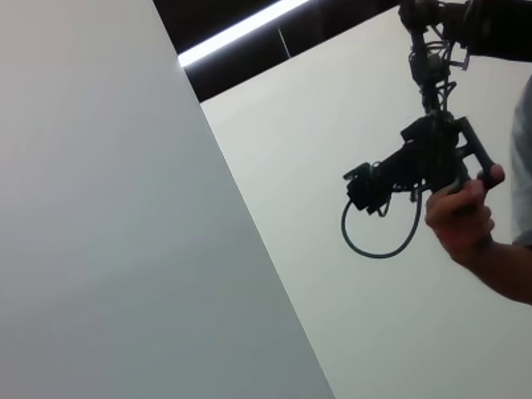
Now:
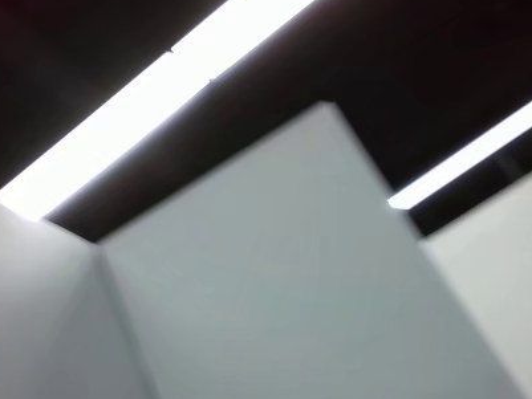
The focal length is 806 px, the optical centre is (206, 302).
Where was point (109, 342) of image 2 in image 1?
out of view
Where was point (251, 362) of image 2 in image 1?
out of view
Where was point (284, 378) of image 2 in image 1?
[34, 222]
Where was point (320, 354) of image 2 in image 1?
[75, 200]
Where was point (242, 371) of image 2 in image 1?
out of view
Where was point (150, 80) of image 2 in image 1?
out of view
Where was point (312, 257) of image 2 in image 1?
[75, 94]
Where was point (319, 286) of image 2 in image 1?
[80, 127]
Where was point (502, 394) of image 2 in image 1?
[249, 256]
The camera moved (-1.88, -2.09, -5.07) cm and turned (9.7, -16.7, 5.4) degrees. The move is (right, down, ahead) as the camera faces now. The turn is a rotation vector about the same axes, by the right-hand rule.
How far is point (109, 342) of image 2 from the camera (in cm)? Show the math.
Match in image 1: out of view, so can't triangulate
Depth by eye: about 111.0 cm
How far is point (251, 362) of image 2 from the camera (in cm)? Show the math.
Match in image 1: out of view, so can't triangulate
Depth by eye: about 107.3 cm
